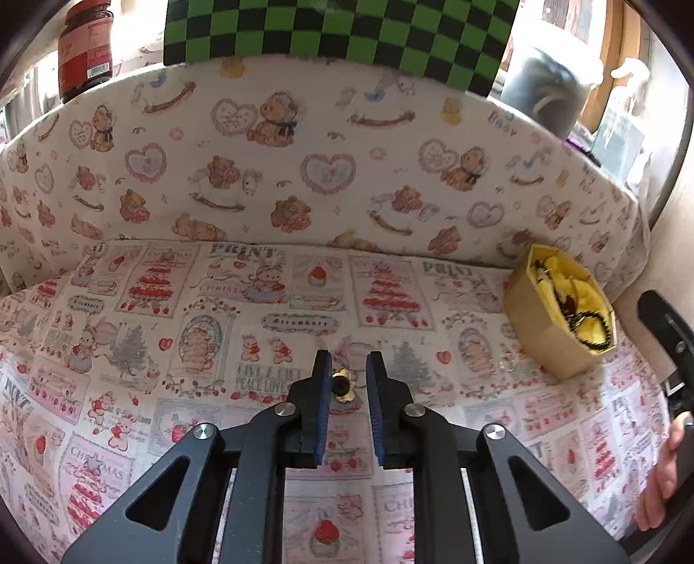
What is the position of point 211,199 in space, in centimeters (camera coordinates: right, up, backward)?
(-9.7, 6.5, -16.8)

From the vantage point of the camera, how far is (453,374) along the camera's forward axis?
0.152m

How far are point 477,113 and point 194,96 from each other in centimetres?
17.7

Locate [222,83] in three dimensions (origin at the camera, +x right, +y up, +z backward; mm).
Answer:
(-70, 117, -106)

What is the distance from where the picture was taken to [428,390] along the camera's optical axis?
14.3cm

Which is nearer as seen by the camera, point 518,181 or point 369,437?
point 369,437

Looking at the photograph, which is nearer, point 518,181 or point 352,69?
point 352,69

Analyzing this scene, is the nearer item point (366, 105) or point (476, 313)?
point (366, 105)

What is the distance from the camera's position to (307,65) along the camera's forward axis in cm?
10.6

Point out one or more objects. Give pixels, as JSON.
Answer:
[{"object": "red jar", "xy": [87, 48]}]

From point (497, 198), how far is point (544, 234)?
88mm

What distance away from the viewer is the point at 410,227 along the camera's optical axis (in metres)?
0.206

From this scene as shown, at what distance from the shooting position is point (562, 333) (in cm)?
14.2

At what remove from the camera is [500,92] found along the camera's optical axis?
0.613 feet

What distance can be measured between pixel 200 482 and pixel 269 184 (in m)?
0.171

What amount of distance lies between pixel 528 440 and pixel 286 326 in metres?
0.175

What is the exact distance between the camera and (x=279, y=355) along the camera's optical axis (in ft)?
0.467

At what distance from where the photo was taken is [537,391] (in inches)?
5.83
